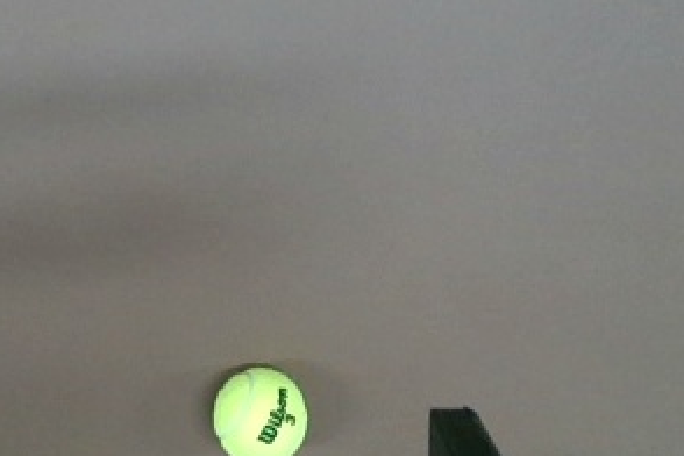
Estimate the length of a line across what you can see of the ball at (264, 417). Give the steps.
Real span ≈ 6.8 cm
Edge pixels: (212, 417), (308, 417)
Span in pixels = 308 - 212 = 96 px
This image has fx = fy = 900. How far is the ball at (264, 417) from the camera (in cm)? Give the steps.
Depth = focal length · real span / span in pixels = 900 · 6.8 / 96 = 63.8 cm
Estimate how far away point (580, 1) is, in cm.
63.1
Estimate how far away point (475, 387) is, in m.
0.683
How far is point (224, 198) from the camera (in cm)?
65.9
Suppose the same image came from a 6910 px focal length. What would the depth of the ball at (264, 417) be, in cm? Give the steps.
Depth = focal length · real span / span in pixels = 6910 · 6.8 / 96 = 489.5 cm
